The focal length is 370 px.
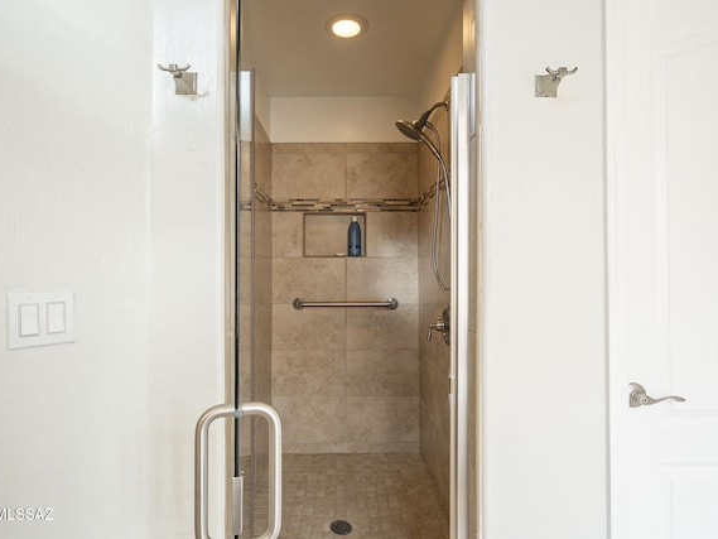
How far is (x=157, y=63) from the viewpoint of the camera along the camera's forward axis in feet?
3.09

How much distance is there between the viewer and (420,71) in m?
2.28

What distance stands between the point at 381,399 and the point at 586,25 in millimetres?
2282

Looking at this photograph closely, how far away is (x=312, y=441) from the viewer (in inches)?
101

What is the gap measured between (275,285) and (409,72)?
1631mm

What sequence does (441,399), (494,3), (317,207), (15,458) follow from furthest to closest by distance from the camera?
(317,207) > (441,399) > (494,3) > (15,458)

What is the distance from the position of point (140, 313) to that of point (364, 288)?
1786 mm

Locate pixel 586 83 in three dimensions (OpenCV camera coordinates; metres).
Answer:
(0.62, -0.50, 1.03)

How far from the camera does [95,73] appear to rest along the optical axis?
2.89 feet

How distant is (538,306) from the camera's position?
1.01m

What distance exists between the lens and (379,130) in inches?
103

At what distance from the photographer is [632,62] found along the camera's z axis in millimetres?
1038

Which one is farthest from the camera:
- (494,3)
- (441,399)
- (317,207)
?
(317,207)

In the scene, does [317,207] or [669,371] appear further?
[317,207]

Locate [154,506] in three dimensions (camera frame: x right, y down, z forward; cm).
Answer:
(-53, 61, 93)

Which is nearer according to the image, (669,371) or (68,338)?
(68,338)

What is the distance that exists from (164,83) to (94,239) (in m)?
0.44

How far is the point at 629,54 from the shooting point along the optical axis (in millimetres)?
1036

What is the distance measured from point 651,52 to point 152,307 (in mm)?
1511

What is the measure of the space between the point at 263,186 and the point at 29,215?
1.03 meters

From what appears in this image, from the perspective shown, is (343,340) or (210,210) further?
(343,340)

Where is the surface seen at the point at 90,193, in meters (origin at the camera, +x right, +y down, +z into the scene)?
(-0.65, -0.18, 0.87)

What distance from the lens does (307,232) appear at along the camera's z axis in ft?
8.67
